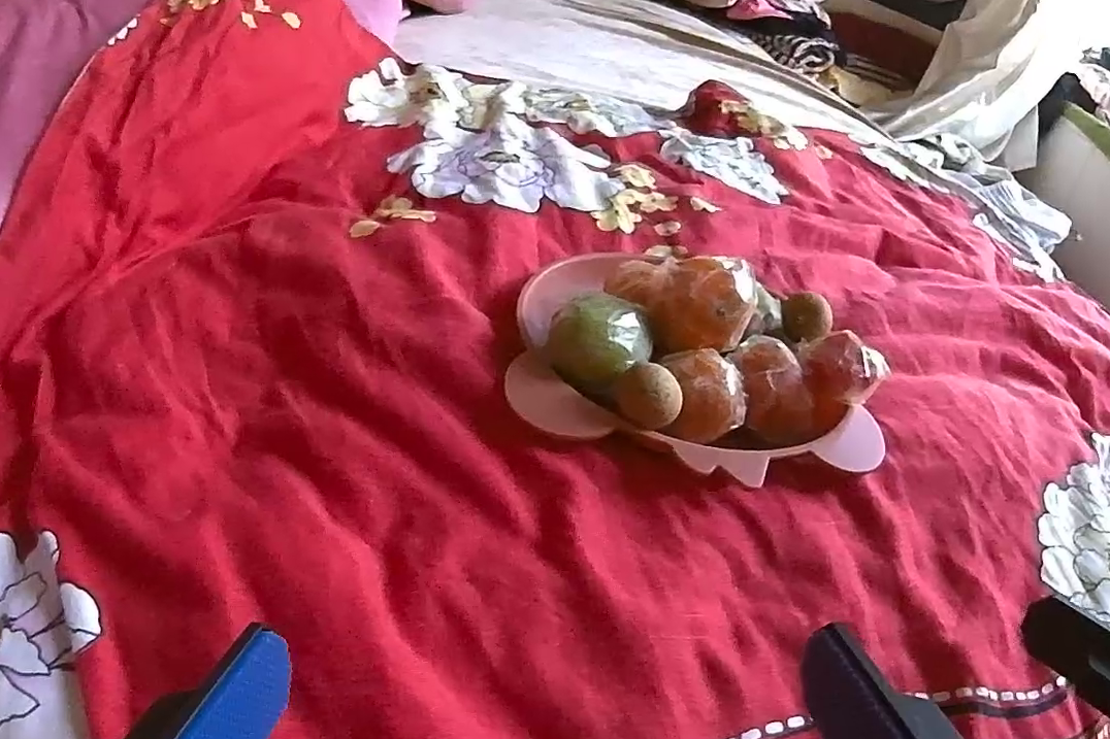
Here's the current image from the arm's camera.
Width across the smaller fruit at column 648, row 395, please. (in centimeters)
About 2.4cm.
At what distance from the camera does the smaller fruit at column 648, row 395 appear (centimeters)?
About 22.2cm.
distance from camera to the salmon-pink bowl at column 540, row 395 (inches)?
About 9.0in.
